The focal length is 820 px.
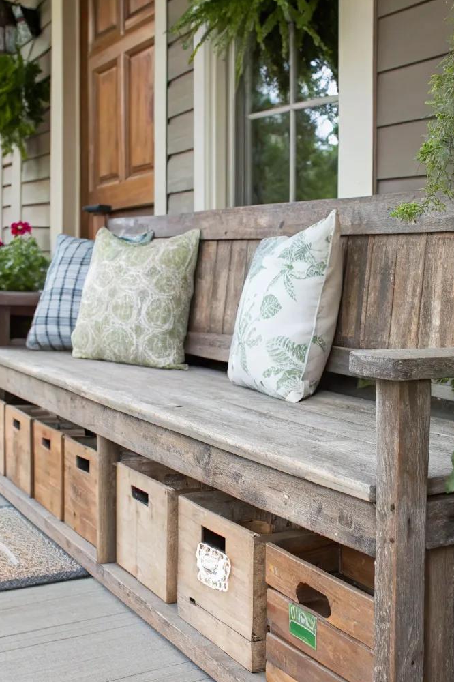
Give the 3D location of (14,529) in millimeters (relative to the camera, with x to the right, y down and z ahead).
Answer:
(-637, 564, 2493)

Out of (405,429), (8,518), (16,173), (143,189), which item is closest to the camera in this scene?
(405,429)

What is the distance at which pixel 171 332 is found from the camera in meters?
2.52

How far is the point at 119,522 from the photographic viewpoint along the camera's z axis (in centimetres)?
202

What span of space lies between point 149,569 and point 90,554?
309 millimetres

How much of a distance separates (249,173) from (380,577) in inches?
78.6

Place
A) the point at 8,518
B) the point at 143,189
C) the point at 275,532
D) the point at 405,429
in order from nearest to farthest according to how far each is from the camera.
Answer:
the point at 405,429 → the point at 275,532 → the point at 8,518 → the point at 143,189

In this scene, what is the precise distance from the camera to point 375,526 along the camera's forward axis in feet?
3.85

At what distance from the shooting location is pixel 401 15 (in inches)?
81.1

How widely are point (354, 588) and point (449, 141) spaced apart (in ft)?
2.60

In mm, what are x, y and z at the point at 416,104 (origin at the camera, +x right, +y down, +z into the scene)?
(478, -596, 2032)

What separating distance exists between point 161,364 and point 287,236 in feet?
1.92

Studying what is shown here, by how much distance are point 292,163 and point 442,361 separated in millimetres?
1625

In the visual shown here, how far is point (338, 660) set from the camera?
1.29m

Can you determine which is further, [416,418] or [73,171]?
[73,171]

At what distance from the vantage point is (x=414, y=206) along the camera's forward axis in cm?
159

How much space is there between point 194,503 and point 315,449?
1.31 feet

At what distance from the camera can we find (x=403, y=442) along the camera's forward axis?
1.13m

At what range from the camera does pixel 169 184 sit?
3.31 metres

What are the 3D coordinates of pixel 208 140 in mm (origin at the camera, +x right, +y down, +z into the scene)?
(-66, -734, 2963)

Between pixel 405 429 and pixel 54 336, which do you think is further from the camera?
pixel 54 336

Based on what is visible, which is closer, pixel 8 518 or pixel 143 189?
pixel 8 518

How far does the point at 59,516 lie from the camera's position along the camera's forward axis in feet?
7.81
